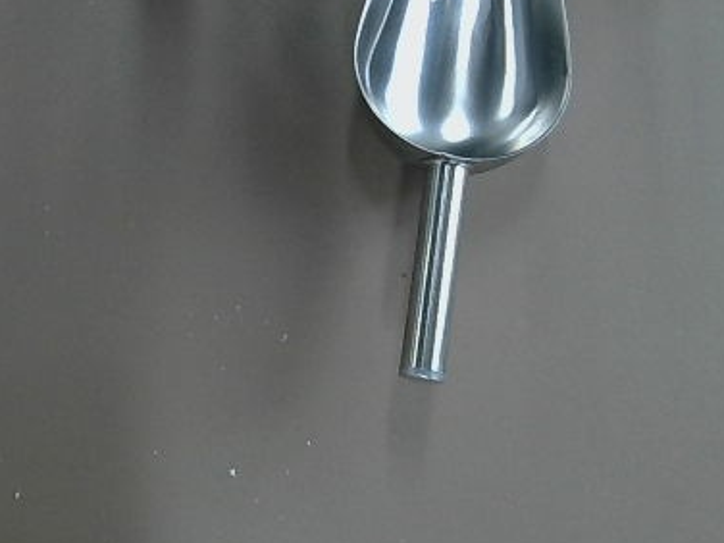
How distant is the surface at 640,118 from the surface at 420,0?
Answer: 125 mm
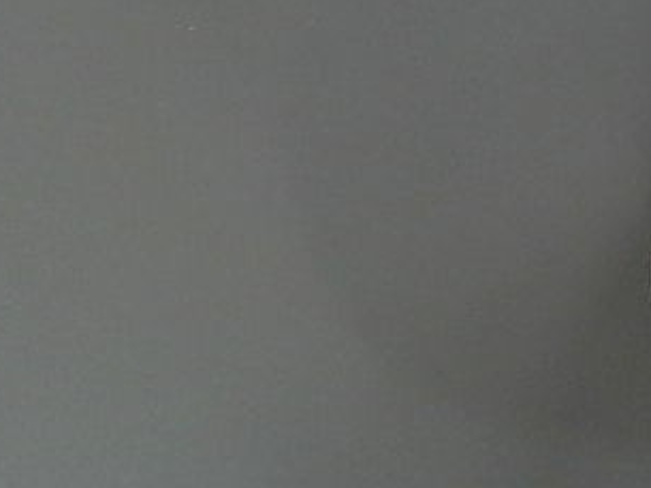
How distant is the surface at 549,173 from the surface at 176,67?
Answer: 142 mm
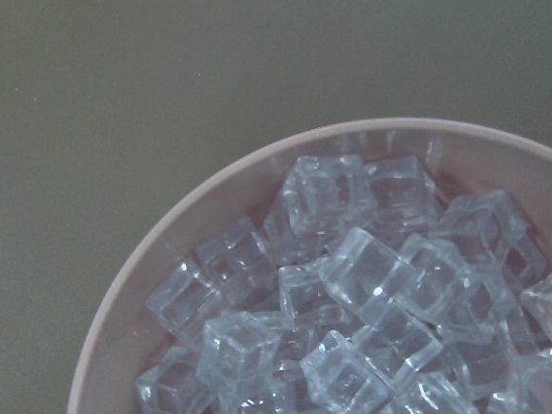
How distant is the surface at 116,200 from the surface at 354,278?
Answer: 150 mm
